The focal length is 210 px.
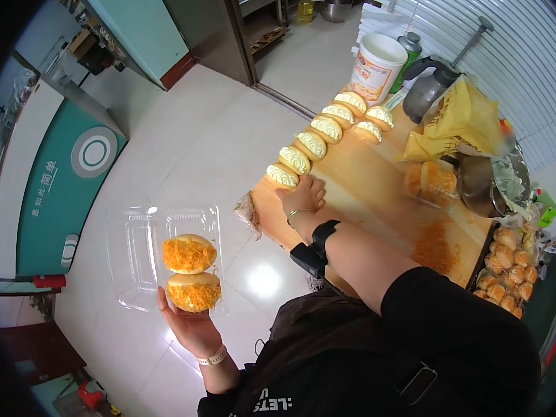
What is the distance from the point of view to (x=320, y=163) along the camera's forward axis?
22.34 inches

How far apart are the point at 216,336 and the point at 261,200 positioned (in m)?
0.352

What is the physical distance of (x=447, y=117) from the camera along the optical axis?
32.5 centimetres

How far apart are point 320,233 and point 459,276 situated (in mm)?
542

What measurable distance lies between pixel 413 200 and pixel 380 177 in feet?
0.400

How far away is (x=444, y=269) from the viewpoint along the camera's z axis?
469 millimetres

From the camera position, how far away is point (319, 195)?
1.709 ft

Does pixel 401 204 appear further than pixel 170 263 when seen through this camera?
Yes

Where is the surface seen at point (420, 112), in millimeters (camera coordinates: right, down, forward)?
(424, -293, 494)

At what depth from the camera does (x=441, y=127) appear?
1.160ft

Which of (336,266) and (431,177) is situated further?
(431,177)

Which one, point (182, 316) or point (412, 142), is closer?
point (182, 316)

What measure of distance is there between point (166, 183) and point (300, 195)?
119.5cm

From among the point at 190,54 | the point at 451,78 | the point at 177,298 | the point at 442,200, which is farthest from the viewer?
the point at 190,54

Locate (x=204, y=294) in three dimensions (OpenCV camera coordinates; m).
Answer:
(-0.119, 0.135, 0.304)

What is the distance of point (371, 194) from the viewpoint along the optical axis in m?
0.551

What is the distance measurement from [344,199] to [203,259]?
39.5 centimetres

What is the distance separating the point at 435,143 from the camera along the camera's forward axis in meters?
0.412

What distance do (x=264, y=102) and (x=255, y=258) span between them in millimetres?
1082

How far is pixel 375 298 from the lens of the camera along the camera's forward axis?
0.785 ft

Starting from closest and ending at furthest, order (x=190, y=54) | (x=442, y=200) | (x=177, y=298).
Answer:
1. (x=177, y=298)
2. (x=442, y=200)
3. (x=190, y=54)

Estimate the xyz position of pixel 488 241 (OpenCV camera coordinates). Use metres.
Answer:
(0.701, 0.118, 0.447)

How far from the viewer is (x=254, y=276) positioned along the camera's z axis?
1271mm
